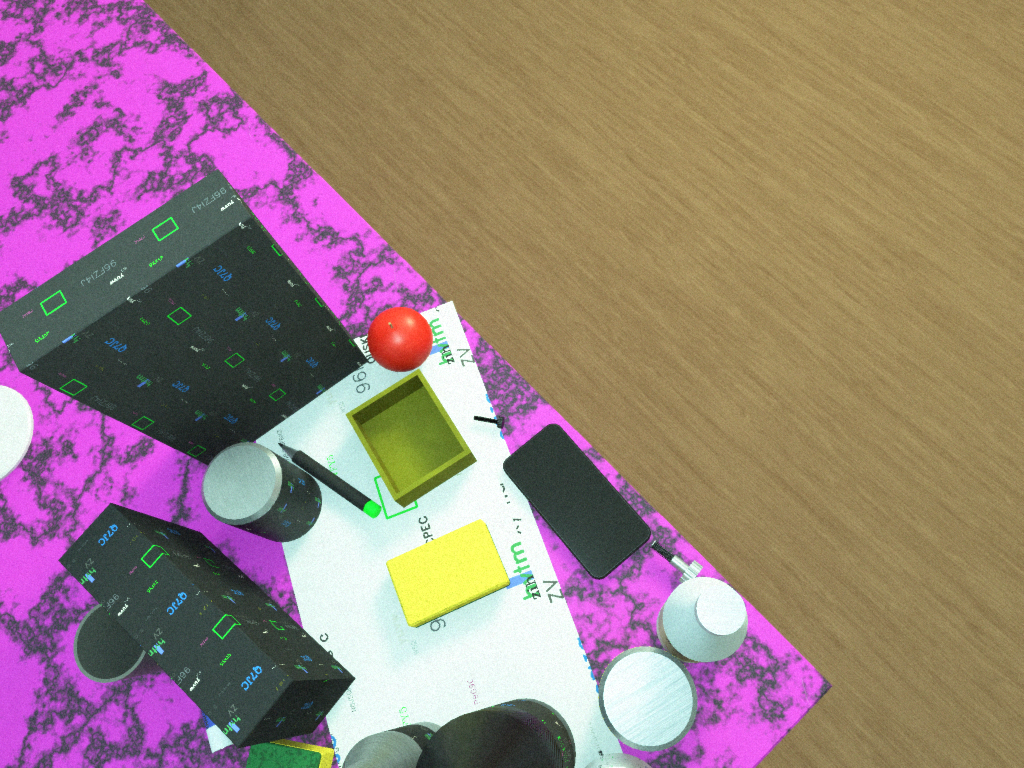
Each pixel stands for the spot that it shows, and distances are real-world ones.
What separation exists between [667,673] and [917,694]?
1117 millimetres

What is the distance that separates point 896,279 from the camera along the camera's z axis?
1732 mm

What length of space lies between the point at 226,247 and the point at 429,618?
1.208ft

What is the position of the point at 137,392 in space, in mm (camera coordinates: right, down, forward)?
(-305, 7, 650)

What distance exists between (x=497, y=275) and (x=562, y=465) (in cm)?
113.8

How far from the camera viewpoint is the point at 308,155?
2040mm

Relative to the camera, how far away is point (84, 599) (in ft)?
2.61

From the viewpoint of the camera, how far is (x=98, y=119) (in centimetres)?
100.4

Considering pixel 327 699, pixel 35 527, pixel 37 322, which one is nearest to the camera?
pixel 37 322

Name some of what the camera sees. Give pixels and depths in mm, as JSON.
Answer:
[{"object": "box", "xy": [185, 327], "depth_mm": 624}]

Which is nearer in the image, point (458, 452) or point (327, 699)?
point (327, 699)

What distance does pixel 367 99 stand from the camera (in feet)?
6.81

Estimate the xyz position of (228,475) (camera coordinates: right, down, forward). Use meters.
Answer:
(-0.249, 0.080, 0.701)

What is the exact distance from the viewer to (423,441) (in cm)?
80.3

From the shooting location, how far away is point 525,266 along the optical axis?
1855mm

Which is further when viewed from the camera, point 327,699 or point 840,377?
point 840,377

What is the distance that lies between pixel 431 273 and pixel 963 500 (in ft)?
4.01

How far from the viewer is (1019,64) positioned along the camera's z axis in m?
1.87
